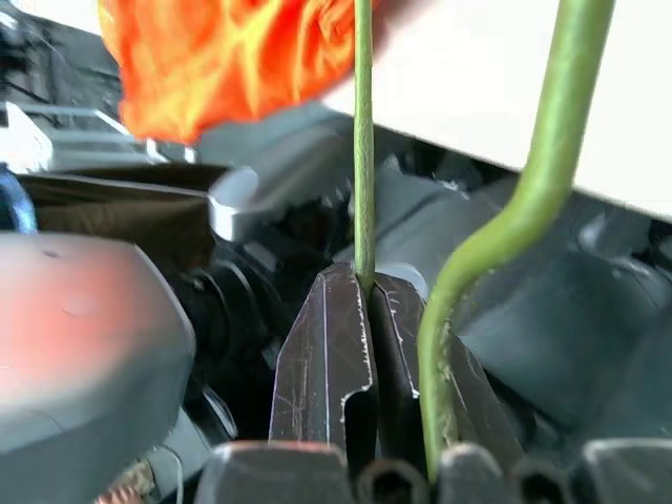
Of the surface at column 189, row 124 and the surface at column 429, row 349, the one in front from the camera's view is the surface at column 429, row 349.
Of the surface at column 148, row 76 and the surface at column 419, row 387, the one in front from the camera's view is the surface at column 419, row 387.
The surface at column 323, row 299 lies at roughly seventy-two millimetres from the camera.
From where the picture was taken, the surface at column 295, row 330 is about seventy-two millimetres away.
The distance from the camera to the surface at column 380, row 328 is seventy millimetres.
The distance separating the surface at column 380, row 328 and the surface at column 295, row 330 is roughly fifteen millimetres.
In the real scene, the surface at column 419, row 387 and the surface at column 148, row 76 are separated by three hundred thirty-seven millimetres, point to point.
